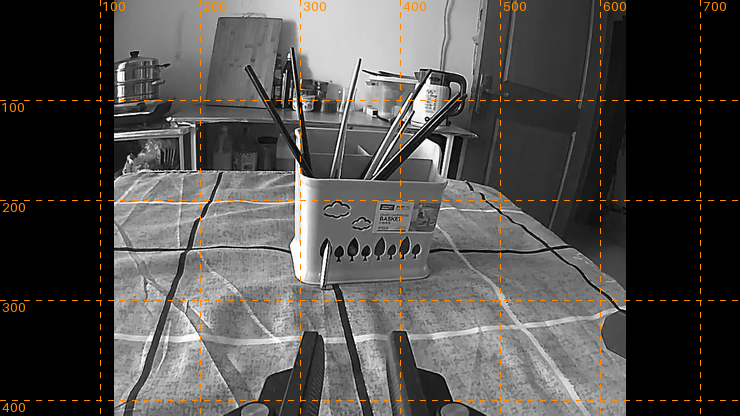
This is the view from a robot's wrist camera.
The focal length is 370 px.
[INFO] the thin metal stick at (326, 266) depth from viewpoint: 36 cm
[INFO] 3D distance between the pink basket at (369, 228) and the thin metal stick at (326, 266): 6 cm
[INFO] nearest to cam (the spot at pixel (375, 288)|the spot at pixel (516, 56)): the spot at pixel (375, 288)
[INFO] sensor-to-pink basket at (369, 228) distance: 36 cm
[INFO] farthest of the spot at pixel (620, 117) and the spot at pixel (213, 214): the spot at pixel (620, 117)
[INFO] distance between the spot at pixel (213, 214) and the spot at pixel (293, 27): 140 cm
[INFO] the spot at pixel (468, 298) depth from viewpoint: 36 cm
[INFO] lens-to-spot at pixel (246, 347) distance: 26 cm
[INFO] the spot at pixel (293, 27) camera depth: 157 cm
